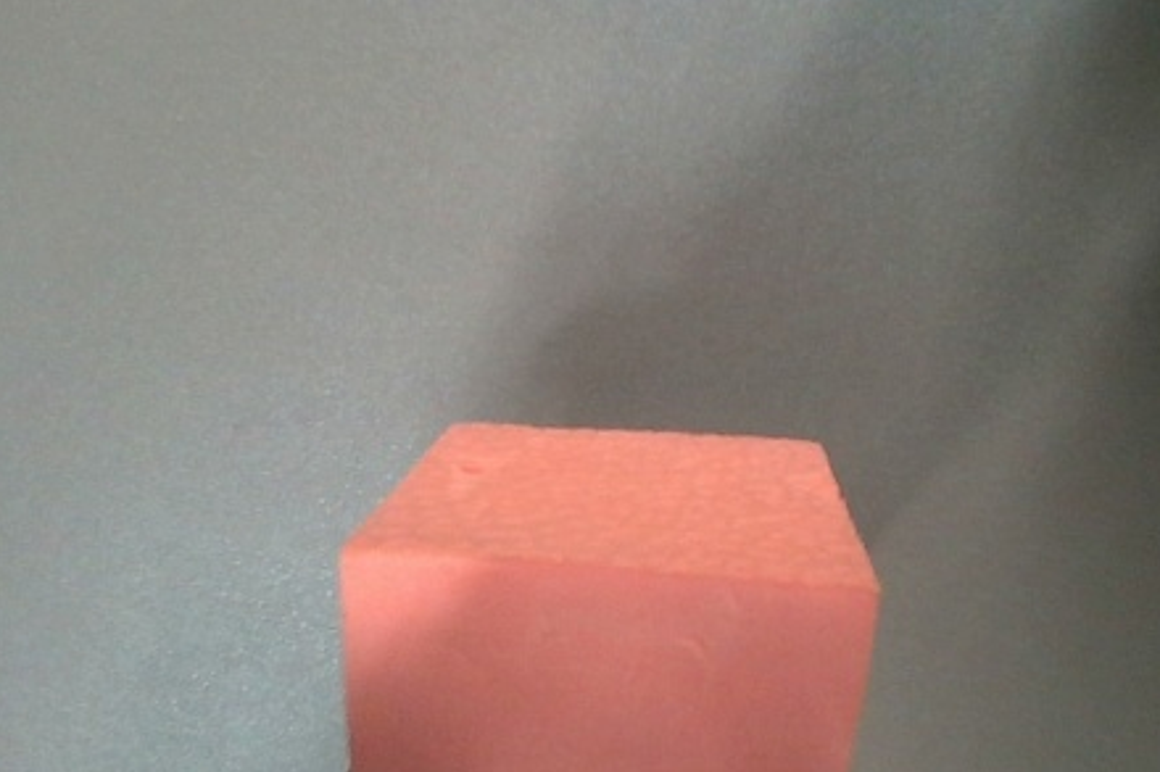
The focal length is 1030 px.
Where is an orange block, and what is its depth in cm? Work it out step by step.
Pixel: (612, 628)
Edge pixels: (351, 727), (855, 727)
Span in the image = 855 - 351 = 504 px
Real span: about 5.6 cm
Depth = focal length * real span / span in the image = 1030 * 5.6 / 504 = 11.4 cm
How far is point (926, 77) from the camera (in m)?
0.201
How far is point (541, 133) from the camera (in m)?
0.200
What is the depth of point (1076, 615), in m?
0.221
